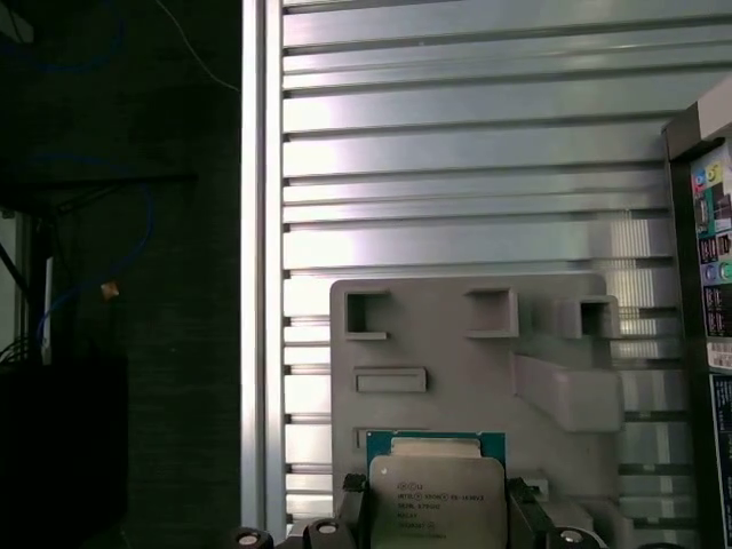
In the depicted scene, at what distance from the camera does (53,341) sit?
1.28 m

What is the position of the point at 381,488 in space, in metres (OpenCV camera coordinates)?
(0.006, 0.068, 0.147)

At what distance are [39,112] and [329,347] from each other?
4.883ft

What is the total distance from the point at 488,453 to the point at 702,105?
0.971 feet

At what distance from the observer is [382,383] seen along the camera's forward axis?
0.35 metres

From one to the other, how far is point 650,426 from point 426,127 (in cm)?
29.6

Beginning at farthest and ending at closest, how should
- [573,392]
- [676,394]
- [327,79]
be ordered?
[327,79], [676,394], [573,392]

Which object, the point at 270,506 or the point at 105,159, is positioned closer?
the point at 270,506

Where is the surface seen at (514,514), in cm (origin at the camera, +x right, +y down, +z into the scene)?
(4.4, 6.8, 13.1)

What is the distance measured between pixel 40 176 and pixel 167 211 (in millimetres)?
428

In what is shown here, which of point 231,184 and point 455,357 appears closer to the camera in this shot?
point 455,357

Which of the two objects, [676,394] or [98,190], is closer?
[676,394]

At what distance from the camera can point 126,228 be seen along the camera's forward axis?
1.29 metres

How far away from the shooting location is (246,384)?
37.0 centimetres

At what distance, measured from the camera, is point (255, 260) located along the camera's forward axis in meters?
0.38

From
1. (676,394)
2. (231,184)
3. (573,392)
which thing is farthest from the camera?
(231,184)

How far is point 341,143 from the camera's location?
387 mm

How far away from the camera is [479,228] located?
0.37m

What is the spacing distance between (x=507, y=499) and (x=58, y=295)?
148.5cm

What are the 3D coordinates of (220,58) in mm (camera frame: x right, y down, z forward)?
(-422, -651, 1317)

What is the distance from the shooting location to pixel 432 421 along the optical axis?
0.35m

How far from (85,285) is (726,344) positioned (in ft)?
4.69

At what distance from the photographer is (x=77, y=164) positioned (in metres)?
1.33
